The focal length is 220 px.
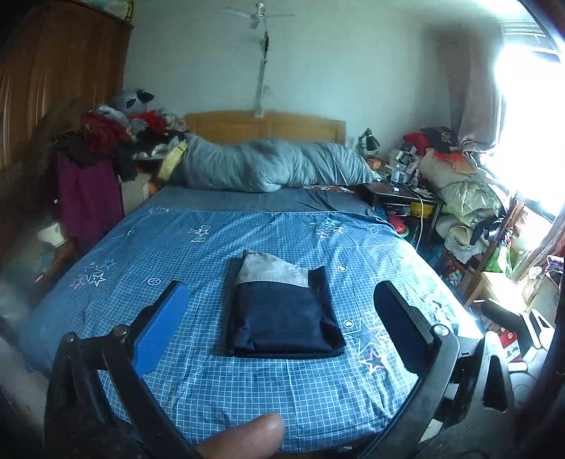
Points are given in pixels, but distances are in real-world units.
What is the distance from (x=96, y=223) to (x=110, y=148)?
0.478m

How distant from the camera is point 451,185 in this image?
1278mm

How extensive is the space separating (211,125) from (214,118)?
0.229ft

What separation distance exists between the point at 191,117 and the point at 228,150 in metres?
0.701

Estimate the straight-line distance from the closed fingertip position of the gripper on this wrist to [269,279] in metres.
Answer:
0.471

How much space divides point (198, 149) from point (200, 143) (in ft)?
0.270

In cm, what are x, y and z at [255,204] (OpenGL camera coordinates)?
(-14.3, 11.9, -122.5)

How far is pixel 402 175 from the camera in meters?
1.615

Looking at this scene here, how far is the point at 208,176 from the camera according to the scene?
1.373m

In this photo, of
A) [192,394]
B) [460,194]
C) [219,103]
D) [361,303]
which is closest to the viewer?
[192,394]

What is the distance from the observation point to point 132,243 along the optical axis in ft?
2.432

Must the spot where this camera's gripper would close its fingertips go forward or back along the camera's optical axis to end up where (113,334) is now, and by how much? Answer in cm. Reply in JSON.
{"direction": "back", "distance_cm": 7.3}

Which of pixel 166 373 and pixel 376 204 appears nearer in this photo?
pixel 166 373

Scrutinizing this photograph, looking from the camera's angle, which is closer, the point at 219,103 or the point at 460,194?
the point at 460,194

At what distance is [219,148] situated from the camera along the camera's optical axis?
1.527 meters

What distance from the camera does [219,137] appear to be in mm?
1780

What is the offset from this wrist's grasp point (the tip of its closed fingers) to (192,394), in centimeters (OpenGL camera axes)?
(-17.1, -29.3, -17.0)

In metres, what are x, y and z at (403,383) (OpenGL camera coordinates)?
(0.275, -0.351, -0.327)

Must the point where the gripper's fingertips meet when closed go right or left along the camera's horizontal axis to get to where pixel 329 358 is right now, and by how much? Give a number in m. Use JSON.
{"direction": "right", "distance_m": 0.113}

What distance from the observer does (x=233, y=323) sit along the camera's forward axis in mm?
463

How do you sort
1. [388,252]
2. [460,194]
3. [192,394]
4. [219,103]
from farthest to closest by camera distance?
[219,103], [460,194], [388,252], [192,394]

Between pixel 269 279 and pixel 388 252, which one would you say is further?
pixel 388 252

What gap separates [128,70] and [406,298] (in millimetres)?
2804

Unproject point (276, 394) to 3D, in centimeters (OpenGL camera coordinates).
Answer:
(-0.7, -32.7, -32.6)

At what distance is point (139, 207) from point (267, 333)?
1063 millimetres

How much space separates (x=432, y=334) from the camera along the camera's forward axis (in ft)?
0.208

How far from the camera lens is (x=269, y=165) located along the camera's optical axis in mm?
1352
